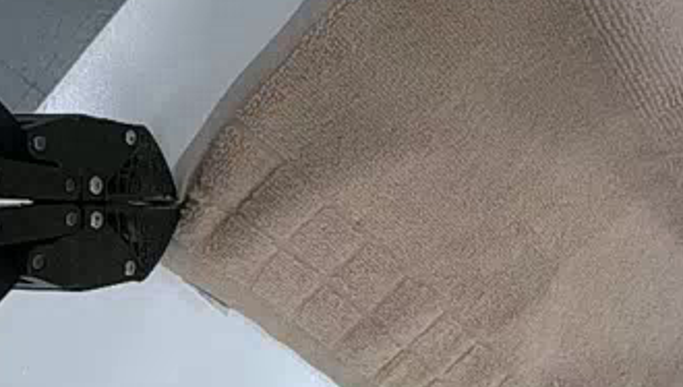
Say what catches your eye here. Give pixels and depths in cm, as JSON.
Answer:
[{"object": "towel", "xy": [458, 210], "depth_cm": 23.0}]

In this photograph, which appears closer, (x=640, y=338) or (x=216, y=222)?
(x=216, y=222)

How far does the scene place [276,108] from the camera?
0.204m

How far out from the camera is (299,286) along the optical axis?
0.227 metres

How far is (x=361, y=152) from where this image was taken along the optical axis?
0.212 m

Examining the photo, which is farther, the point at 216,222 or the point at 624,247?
the point at 624,247

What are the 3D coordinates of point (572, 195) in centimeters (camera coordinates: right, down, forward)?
(12.0, 0.1, 23.7)

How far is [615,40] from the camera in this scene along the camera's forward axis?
20.5 cm

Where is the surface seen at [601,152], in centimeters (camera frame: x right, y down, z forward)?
(13.0, -2.1, 23.0)

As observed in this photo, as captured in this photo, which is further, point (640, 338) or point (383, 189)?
point (640, 338)

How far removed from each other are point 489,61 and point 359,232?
0.102m

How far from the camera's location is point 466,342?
0.247 metres

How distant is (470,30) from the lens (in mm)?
206

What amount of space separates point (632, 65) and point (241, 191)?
0.622 feet

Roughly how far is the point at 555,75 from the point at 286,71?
0.126m

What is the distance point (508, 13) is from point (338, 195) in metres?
0.112

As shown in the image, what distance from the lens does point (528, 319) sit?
251 mm

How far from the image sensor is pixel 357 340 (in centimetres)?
23.9
